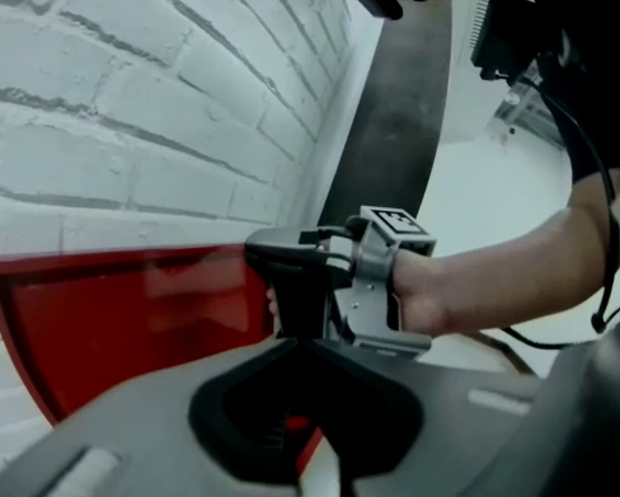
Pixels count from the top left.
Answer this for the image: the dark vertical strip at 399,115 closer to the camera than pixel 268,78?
no
